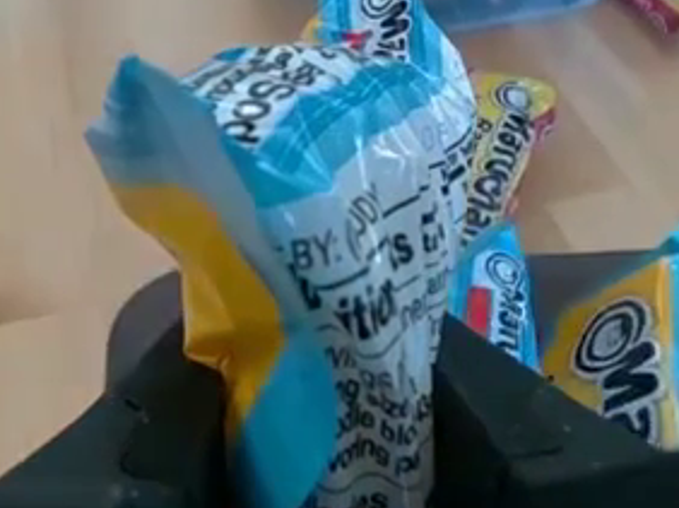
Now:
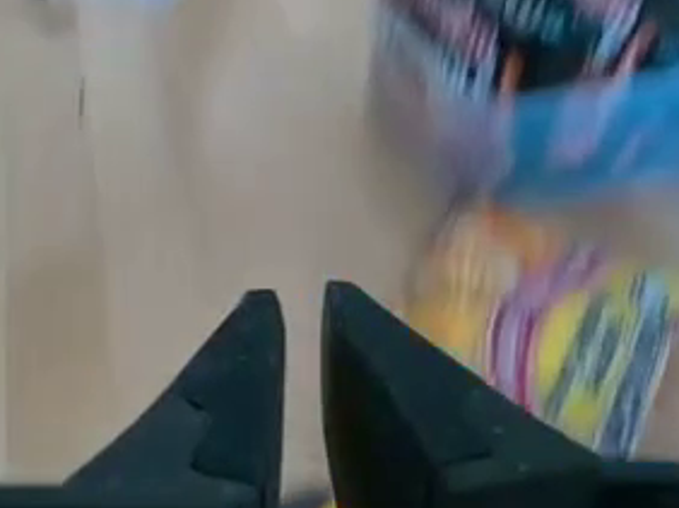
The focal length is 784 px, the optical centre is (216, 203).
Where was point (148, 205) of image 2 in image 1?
[20, 52]
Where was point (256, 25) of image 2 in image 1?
out of view
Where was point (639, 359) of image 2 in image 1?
[501, 150]
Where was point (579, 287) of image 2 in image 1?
hidden
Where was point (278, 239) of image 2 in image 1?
hidden
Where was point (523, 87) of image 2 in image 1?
out of view
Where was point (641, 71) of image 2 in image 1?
out of view
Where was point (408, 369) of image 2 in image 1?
on the gripper
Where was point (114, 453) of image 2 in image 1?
on the gripper
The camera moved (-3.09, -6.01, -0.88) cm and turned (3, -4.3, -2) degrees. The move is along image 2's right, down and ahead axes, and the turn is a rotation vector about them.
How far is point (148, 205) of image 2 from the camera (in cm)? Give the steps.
Match in image 1: (20, 52)
Lens distortion: small
Corrected for the turn = (20, 52) rotated by (-3, 4.3, 2) degrees = (87, 91)
Parallax in y = 91 - 205 = -114 px
Pixels from centre = 91 - 203 = -112 px
Depth = (focal length * move down - pixels from centre * move ahead) / parallax = (784 * (-6.01) - (-112) * (-0.88)) / (-114) = (-4711.84 - 98.56) / (-114) = -4810.4 / (-114) = 42.2 cm
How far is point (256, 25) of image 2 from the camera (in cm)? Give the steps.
Match in image 1: out of view, so can't triangulate
Estimated depth ~ 53.0 cm
